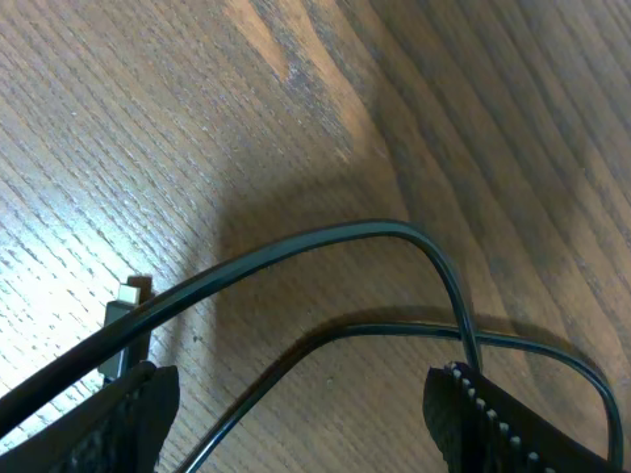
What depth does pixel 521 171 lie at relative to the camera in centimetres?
14.7

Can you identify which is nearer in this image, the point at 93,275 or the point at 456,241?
the point at 93,275

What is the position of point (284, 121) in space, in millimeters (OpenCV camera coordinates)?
(-10, -35, 130)

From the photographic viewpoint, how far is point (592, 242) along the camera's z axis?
155 mm

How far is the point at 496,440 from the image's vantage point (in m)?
0.072

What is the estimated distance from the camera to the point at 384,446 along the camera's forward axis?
0.148 m

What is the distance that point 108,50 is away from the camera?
11.9cm

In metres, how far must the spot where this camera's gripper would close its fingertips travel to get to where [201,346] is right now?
0.049

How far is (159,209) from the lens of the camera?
12.6 centimetres

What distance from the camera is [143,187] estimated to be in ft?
0.408

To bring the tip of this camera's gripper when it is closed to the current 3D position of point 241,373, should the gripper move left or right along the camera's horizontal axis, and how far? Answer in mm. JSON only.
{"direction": "left", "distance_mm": 20}

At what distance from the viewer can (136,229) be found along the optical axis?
0.125 metres

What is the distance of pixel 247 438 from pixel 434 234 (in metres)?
0.091

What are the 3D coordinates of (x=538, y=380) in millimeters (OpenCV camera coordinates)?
(81, 53, 157)

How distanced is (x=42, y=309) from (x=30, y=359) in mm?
16

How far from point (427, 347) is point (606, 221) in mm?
80

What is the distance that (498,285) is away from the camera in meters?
0.150

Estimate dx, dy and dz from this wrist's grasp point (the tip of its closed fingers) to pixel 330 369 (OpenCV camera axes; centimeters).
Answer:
(0.8, 1.0, 4.6)

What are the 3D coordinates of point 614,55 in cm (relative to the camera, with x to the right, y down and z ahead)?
(10.3, -6.3, 14.9)

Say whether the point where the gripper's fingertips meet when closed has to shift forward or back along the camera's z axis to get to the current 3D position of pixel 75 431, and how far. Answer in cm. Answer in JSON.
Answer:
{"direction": "back", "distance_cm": 3.3}

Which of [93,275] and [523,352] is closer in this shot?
[93,275]

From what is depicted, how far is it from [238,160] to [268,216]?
0.019 meters

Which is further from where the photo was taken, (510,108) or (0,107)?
(510,108)

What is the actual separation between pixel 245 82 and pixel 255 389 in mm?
96

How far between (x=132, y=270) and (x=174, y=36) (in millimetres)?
69
